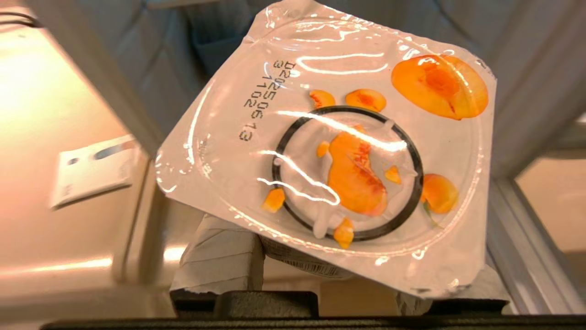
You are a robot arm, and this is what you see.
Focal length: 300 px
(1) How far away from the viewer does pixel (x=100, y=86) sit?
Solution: 24.7 cm
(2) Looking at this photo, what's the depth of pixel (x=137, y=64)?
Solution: 27.4 cm
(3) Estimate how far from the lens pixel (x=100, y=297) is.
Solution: 33.7 cm
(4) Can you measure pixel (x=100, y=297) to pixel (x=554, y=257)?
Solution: 45.6 cm
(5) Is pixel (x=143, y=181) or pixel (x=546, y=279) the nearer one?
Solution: Pixel (x=546, y=279)
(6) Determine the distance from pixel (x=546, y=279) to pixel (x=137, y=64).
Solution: 40.1 cm
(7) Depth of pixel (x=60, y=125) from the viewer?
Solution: 48.5 cm
